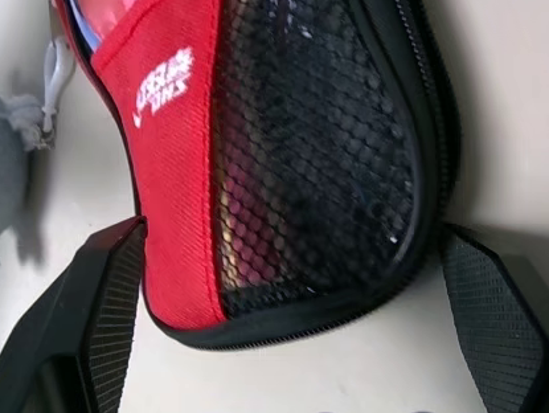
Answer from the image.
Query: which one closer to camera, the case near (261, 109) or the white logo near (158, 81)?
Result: The case
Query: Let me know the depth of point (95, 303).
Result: Around 8.9 cm
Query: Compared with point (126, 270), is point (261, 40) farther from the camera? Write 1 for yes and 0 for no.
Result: 1
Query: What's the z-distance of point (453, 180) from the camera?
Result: Around 12.9 cm
